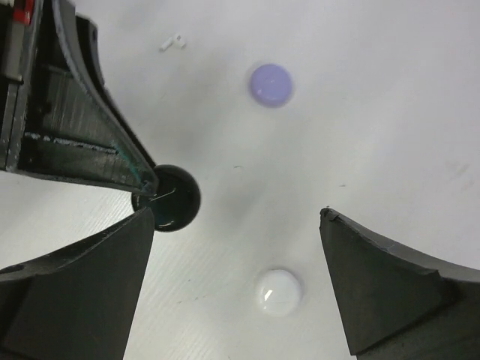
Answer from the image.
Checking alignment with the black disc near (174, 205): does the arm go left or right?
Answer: left
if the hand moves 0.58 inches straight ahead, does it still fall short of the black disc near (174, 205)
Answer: Yes
